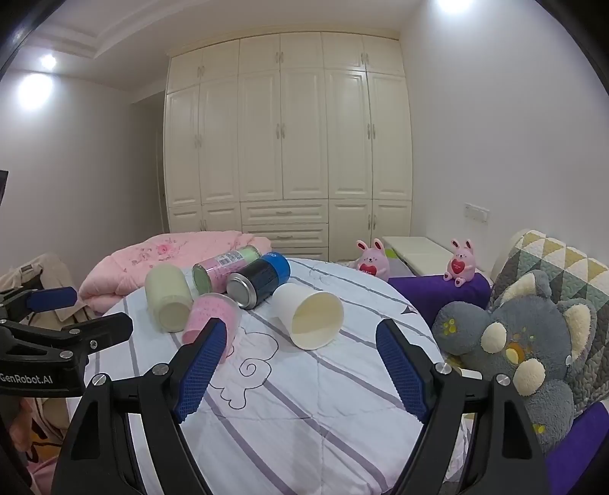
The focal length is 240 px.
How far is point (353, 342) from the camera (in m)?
0.272
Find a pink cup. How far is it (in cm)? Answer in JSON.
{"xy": [212, 305], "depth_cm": 26.2}
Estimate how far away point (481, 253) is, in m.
1.001
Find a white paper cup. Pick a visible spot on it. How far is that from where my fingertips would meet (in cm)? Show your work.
Where the fingertips would meet: at (302, 325), depth ~ 12.9 cm
White paper cup: at (311, 315), depth ~ 27.6 cm
Forward = object depth - fingertip depth = 27.6 - 12.9 = 14.7 cm
Right of the fingertips ~ 1.3 cm
Down from the fingertips ~ 2.8 cm
Distance = sqrt(forward**2 + right**2 + down**2) = sqrt(14.7**2 + 1.3**2 + 2.8**2) = 15.0 cm
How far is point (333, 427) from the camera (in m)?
0.160
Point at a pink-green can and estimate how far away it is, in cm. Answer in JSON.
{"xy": [210, 273], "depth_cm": 36.8}
